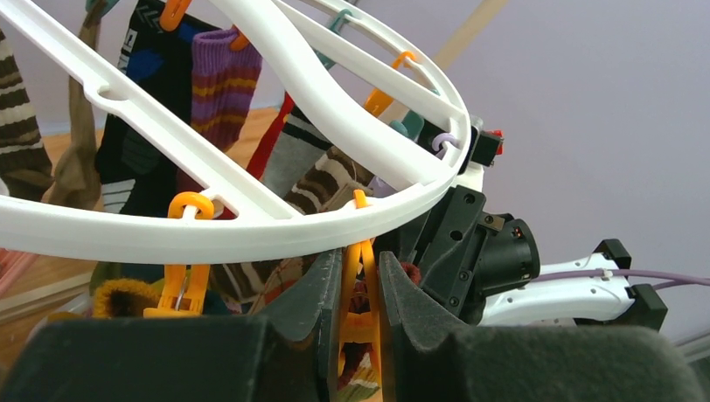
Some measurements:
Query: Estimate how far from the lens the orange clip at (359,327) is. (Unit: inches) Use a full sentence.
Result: From where the picture was taken, the orange clip at (359,327) is about 5.4 in away.
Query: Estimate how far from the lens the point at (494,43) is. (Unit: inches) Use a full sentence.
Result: From where the picture was taken, the point at (494,43) is about 28.9 in away.
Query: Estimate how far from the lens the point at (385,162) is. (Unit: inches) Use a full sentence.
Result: From where the picture was taken, the point at (385,162) is about 6.7 in away.
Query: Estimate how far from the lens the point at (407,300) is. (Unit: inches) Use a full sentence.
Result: From where the picture was taken, the point at (407,300) is about 3.5 in away.
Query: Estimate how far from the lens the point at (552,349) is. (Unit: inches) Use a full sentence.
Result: From where the picture was taken, the point at (552,349) is about 1.3 in away.
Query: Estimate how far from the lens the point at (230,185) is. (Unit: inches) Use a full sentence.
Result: From where the picture was taken, the point at (230,185) is about 5.1 in away.
